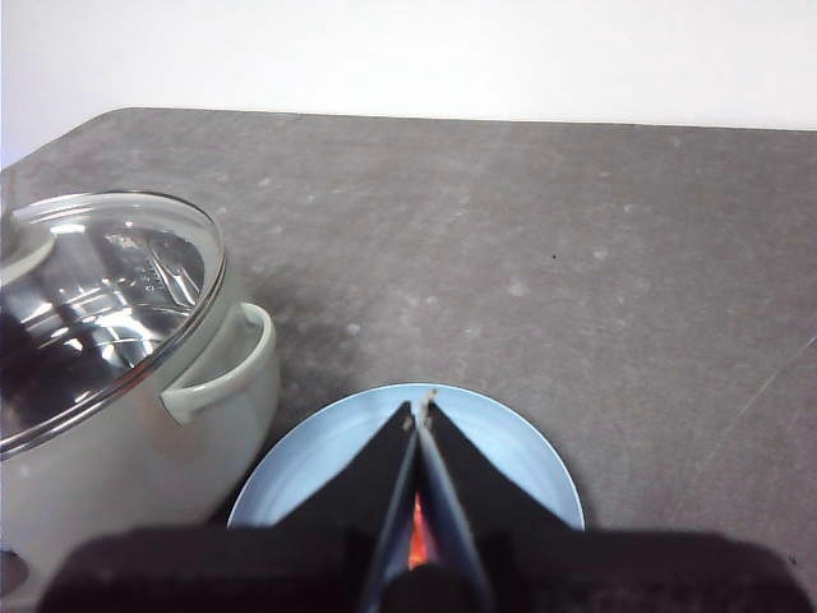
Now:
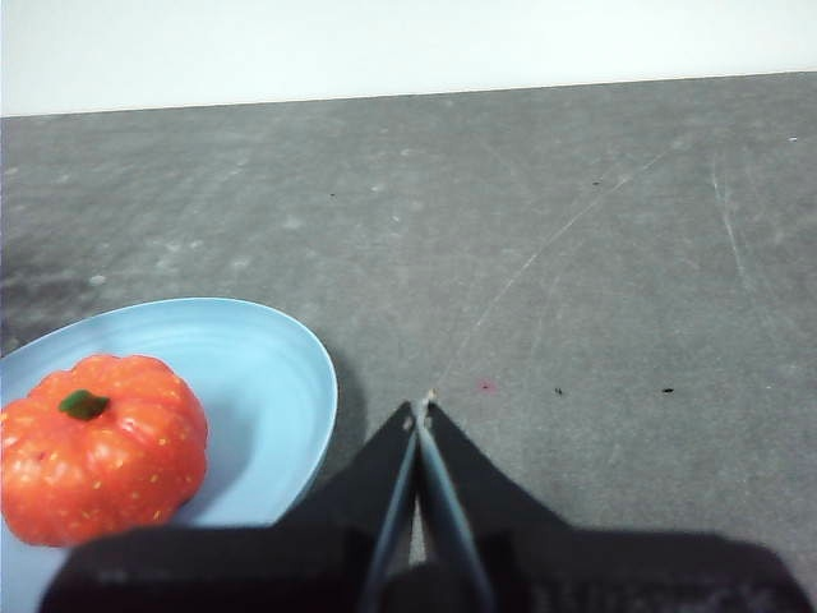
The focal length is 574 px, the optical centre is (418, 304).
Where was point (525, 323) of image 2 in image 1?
[759, 467]
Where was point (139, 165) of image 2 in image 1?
[373, 191]
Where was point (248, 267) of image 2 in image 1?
[480, 337]
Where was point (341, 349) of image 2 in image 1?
[573, 458]
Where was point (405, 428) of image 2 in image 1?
on the gripper
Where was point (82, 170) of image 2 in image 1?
[324, 191]
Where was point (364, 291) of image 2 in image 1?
[592, 390]
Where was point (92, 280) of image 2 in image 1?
[349, 328]
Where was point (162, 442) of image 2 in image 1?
hidden
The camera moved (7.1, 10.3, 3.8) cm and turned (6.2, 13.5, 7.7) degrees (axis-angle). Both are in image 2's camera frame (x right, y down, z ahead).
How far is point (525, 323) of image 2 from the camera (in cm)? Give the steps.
Same point in image 1: (759, 467)
Lens distortion: small
Corrected for the turn = (759, 467) rotated by (-6.2, -13.5, -7.7) degrees = (624, 479)
Disparity in y = 479 − 323 = 156 px
Pixels from centre = 479 − 304 = 175 px
Depth = (focal length × move down − pixels from centre × move ahead) ÷ disparity = (574 × 10.3 − 175 × 3.8) ÷ 156 = (5912.2 − 665) ÷ 156 = 5247.2 ÷ 156 = 33.6 cm
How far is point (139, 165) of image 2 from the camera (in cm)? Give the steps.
Same point in image 1: (373, 191)
Lens distortion: small
Corrected for the turn = (373, 191) rotated by (-6.2, -13.5, -7.7) degrees = (222, 267)
Disparity in y = 267 − 165 = 102 px
Pixels from centre = 267 − 304 = -37 px
Depth = (focal length × move down − pixels from centre × move ahead) ÷ disparity = (574 × 10.3 − (-37) × 3.8) ÷ 102 = (5912.2 − (-140.6)) ÷ 102 = 6052.8 ÷ 102 = 59.3 cm
